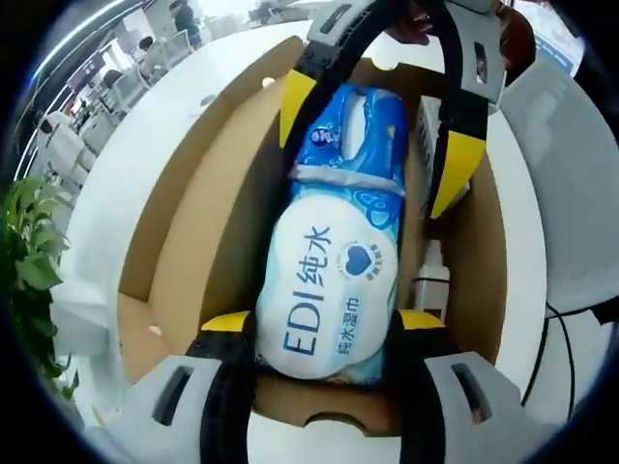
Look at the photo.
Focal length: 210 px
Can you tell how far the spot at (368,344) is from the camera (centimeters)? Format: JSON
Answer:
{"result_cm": 9.6}
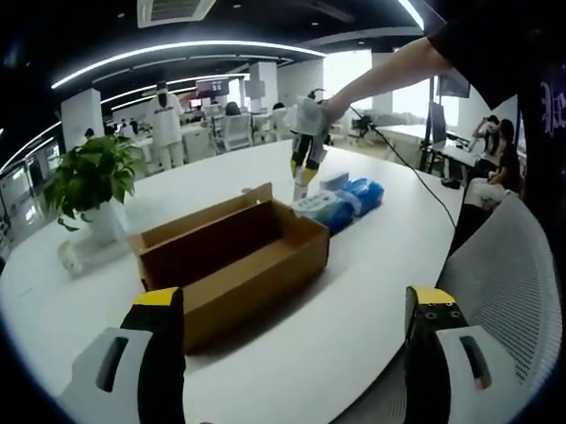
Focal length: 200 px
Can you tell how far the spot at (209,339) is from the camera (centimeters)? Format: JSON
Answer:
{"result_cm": 22.4}
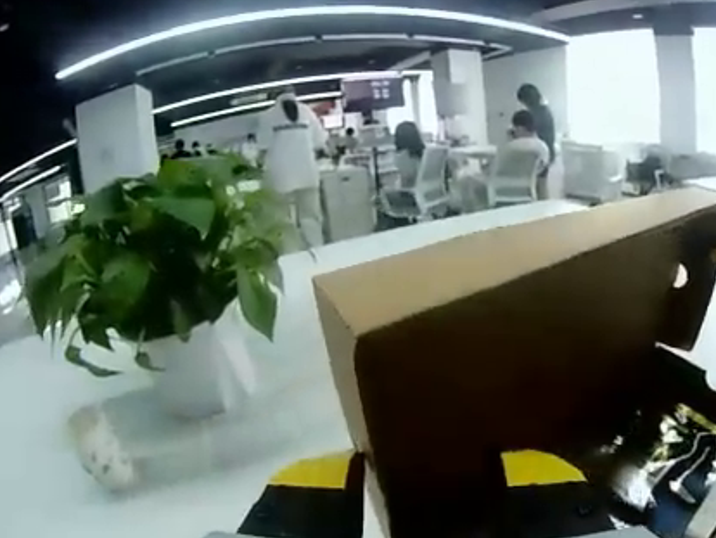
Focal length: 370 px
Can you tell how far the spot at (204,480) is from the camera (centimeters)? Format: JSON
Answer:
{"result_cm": 31.7}
